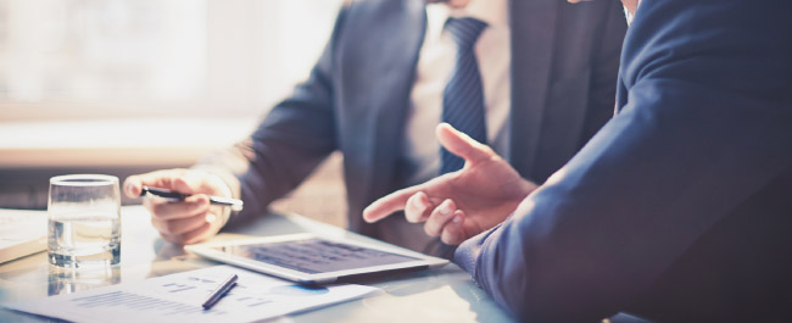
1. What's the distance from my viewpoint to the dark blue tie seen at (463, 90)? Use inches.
69.9
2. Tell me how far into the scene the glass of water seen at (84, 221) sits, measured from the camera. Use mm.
1329
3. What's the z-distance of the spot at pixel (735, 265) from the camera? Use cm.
117.2
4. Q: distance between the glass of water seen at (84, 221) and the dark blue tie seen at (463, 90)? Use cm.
66.8
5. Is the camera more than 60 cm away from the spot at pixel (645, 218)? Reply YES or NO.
YES.
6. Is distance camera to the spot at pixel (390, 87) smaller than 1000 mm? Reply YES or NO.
NO.
